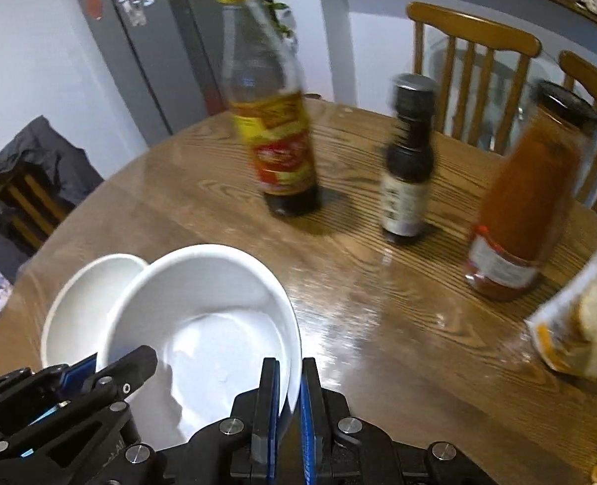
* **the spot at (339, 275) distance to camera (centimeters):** 28
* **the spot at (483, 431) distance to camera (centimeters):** 17
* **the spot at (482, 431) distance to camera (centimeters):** 17
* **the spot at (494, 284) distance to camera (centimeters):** 21
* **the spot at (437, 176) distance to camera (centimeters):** 34
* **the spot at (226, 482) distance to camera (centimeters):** 6
